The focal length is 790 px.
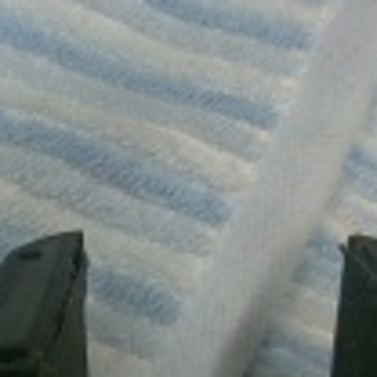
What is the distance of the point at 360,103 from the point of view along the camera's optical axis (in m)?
0.164

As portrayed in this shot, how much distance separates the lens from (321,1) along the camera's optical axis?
17.4 centimetres

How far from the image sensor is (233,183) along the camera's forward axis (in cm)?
15.3

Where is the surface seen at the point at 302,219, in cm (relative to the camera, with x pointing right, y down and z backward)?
(2.2, 0.6, -15.2)

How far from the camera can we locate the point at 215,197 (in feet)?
0.497

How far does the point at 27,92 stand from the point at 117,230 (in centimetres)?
3.4

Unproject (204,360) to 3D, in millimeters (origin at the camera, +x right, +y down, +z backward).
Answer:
(3, 31, -137)

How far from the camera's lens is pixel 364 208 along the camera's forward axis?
15.7 cm

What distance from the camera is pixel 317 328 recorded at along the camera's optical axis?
0.480 feet

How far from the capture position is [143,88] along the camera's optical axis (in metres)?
0.159

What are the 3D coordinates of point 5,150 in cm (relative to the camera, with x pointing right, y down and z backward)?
(-3.5, -0.7, -15.1)

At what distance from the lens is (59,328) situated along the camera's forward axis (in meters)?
0.083

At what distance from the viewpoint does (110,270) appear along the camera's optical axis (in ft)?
0.470
